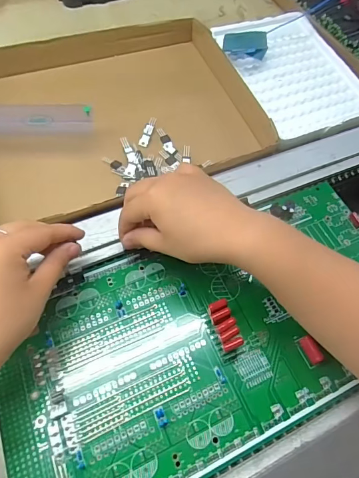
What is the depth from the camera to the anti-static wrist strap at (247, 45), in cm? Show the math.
Edges: (222, 46), (267, 46)
Physical span across the line of sight ~ 5.8 cm
Span in the image = 267 - 222 = 45 px
Focal length ~ 380 px
Distance from the camera = focal length * physical span / span in the image = 380 * 5.8 / 45 = 49.0 cm
